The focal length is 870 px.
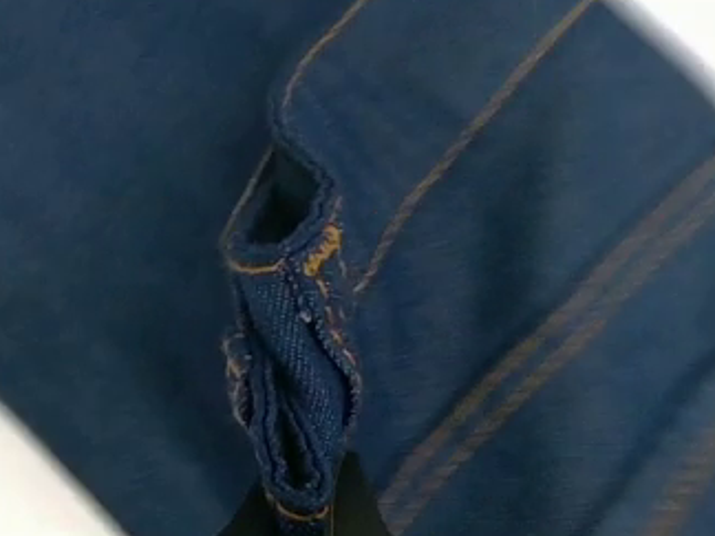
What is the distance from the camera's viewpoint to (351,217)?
0.232 meters

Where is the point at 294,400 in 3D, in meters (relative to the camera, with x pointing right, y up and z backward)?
(-0.009, -0.019, -0.121)

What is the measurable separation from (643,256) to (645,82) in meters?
0.049

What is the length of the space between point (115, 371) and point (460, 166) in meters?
0.108

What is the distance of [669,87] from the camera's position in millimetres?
247

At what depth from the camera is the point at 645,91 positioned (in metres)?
0.246

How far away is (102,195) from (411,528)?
0.405ft

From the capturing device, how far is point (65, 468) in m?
0.233

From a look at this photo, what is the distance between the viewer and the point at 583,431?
9.02 inches

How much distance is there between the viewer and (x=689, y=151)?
245 millimetres

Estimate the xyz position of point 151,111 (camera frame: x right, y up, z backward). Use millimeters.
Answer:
(-57, 43, -244)

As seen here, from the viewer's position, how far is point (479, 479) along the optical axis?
0.742 feet

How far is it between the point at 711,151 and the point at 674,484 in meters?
0.092

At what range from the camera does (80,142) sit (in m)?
0.243

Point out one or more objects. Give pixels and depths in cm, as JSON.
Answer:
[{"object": "trousers", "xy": [34, 91], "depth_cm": 24.3}]
